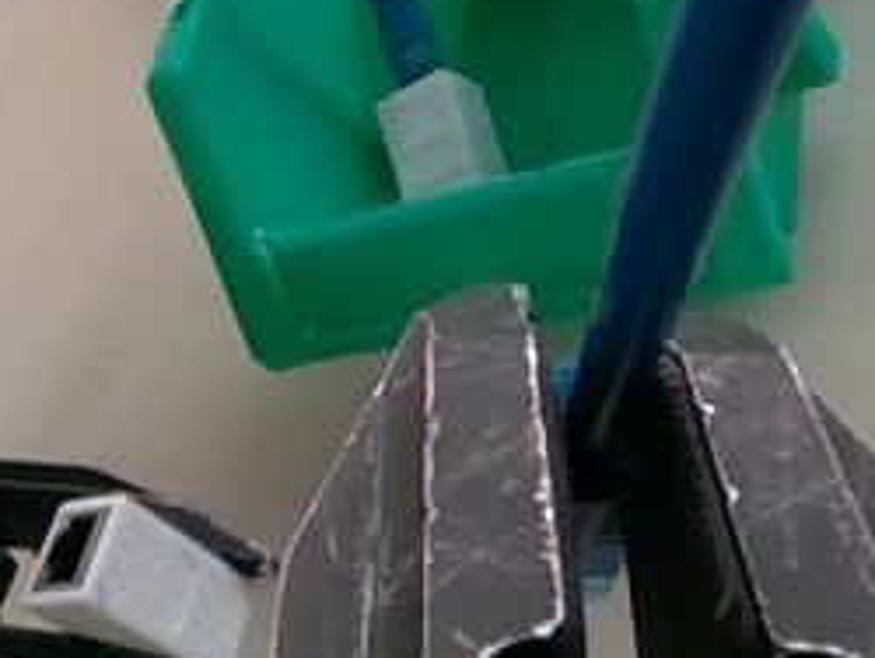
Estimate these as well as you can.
How wide is the coupler near 124,568, for grasping purposes? about 0.022 m
How long is the coupler near 124,568 at its longest point? about 0.039 m
What distance separates the coupler near 124,568 from the camera? about 0.227 m
The coupler near 124,568 and the teal bin near 526,225: distance? about 0.093 m
Looking at this photo, what's the depth of the teal bin near 526,225? about 0.254 m
